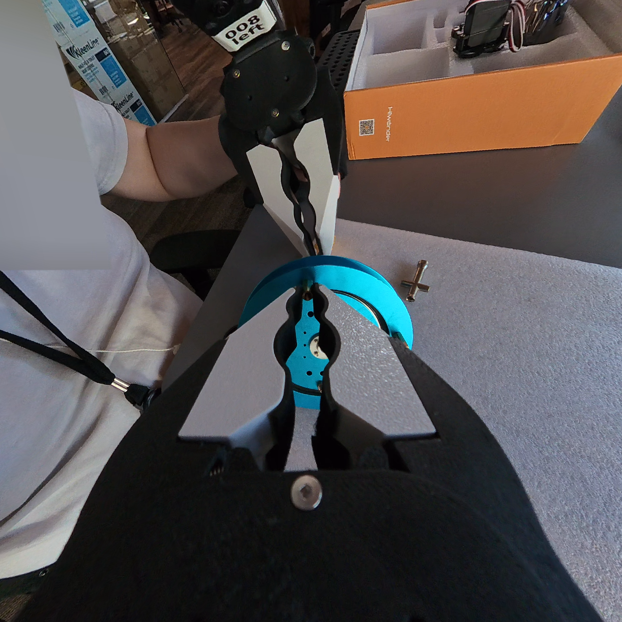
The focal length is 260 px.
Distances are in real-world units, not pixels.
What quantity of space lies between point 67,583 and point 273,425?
0.043m

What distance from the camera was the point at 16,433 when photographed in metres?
0.196

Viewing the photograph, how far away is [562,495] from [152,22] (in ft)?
21.633

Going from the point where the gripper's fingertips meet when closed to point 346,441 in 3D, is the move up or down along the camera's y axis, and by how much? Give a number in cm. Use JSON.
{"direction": "down", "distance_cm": 4.9}

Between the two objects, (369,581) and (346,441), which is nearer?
(369,581)

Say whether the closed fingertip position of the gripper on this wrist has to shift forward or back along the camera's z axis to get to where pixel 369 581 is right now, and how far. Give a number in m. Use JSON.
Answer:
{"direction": "back", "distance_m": 0.113}

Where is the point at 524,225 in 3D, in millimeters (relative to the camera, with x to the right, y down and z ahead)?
(225, -90, 275)

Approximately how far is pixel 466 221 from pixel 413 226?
2.20 inches

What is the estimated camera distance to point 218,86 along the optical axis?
9.005 feet

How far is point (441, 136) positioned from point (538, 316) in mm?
261

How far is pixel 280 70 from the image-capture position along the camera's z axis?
0.611 ft

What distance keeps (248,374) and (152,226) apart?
1961mm

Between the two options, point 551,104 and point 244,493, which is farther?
point 551,104

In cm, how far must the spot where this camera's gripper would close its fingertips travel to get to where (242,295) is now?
16.5

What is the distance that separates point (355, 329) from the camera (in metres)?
0.100

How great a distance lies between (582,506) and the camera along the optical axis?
6.28 inches

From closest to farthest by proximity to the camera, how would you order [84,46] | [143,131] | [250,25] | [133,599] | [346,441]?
[133,599] < [346,441] < [250,25] < [143,131] < [84,46]

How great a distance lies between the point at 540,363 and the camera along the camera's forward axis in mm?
204

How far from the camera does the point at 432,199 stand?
321mm

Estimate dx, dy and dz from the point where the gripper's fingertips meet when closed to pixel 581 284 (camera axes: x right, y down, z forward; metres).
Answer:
(0.240, -0.010, 0.077)

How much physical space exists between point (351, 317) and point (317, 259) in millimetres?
63

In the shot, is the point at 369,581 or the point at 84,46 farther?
the point at 84,46

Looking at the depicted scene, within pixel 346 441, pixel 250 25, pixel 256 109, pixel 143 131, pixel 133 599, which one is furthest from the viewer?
pixel 143 131

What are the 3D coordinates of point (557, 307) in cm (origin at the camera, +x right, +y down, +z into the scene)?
(21.1, -0.3, 22.3)

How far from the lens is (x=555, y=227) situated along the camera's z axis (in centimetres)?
26.7

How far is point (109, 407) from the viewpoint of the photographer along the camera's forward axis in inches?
9.49

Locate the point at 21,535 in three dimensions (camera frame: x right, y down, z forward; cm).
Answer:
(-23.0, 17.8, 20.7)
